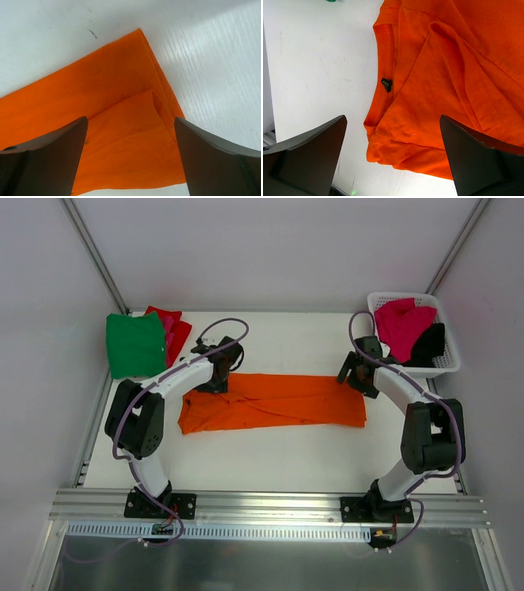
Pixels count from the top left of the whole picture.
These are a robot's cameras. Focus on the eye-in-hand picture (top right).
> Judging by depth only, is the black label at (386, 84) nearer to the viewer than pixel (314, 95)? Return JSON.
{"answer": true}
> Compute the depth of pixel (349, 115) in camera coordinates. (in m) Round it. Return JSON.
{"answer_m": 0.27}
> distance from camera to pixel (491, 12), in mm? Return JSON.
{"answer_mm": 150}
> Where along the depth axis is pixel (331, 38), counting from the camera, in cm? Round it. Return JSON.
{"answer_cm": 24}
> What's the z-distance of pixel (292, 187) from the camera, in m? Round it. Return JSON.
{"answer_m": 0.07}
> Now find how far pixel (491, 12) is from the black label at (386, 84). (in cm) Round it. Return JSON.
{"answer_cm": 14}
